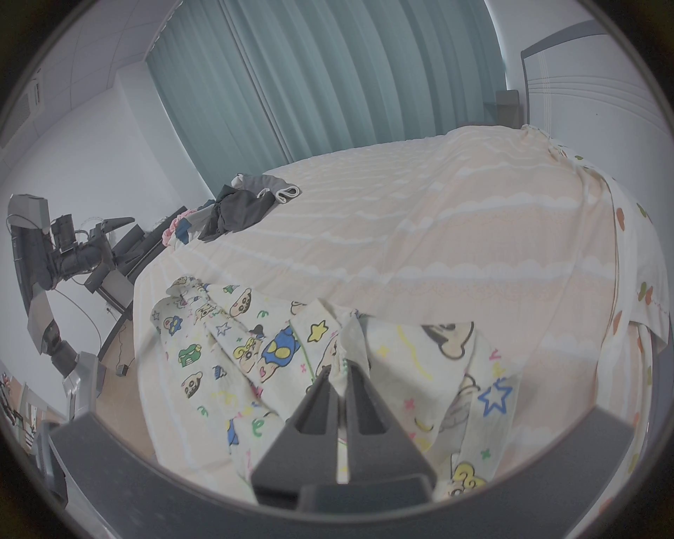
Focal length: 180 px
camera to the point at (189, 353) longer than camera to the point at (309, 328)?

yes

More than 600 mm between the camera and the point at (286, 129)?

yes

How much distance separates the camera from the point at (291, 299)?

248 mm

Depth estimate for the point at (228, 272), please.

379 mm

How far away from the viewer does the point at (453, 135) sit?

395 mm

